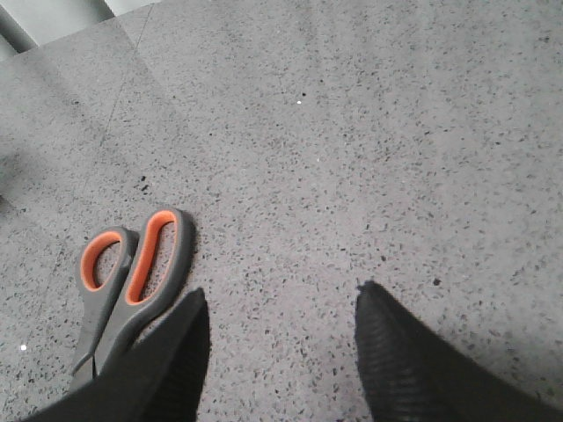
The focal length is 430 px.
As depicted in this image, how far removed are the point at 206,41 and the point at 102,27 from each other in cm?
19.5

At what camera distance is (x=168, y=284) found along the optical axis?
9.51 inches

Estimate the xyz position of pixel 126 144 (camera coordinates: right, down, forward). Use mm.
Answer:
(-132, -48, 360)

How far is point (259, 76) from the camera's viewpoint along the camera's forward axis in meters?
0.35

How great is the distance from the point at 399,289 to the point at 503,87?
14.3cm

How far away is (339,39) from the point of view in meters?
0.35

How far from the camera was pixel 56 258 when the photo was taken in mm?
303

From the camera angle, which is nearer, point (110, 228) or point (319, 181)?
point (319, 181)

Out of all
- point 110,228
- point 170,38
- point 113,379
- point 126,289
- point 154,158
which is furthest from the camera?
point 170,38

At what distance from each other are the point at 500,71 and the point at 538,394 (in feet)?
0.62

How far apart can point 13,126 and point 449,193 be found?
0.44m

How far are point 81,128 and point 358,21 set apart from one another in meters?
0.27

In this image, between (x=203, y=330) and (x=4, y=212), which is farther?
(x=4, y=212)

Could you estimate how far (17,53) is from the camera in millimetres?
594

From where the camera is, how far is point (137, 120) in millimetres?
378

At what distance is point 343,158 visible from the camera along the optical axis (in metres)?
0.27

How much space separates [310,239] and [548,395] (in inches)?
4.89

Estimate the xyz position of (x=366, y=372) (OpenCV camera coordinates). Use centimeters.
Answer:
(2.0, 4.3, 10.8)

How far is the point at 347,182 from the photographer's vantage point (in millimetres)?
253

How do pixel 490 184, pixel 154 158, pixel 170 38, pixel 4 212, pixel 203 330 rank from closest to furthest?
pixel 203 330 < pixel 490 184 < pixel 154 158 < pixel 4 212 < pixel 170 38

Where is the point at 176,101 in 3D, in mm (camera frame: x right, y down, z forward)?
(-94, -87, 375)

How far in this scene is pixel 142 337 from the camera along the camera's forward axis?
0.24m

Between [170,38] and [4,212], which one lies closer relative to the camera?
[4,212]
